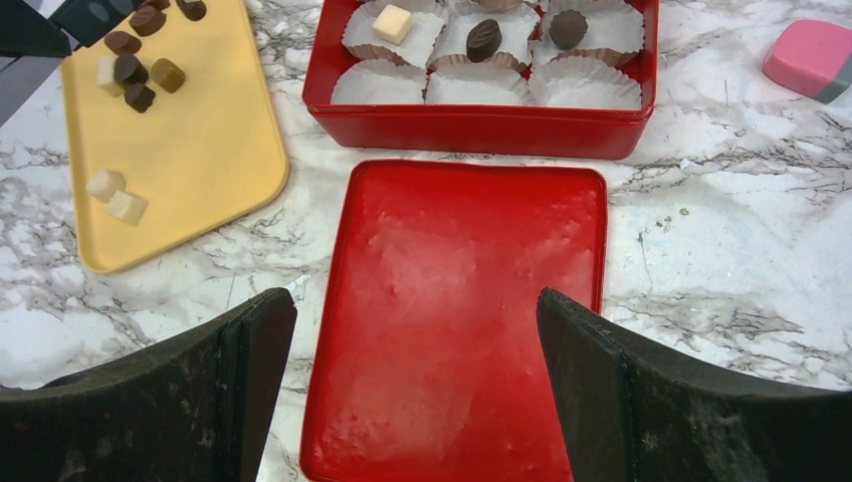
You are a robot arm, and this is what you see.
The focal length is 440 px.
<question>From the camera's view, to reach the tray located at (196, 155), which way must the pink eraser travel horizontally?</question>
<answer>left</answer>
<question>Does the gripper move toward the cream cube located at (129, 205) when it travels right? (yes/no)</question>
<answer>no</answer>
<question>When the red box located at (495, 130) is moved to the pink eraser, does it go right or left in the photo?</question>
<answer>right</answer>
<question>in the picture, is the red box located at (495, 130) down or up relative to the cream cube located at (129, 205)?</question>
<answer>up</answer>
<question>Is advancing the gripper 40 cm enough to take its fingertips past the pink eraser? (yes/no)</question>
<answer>yes</answer>
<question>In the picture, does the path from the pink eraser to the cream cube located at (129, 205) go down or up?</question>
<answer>down</answer>
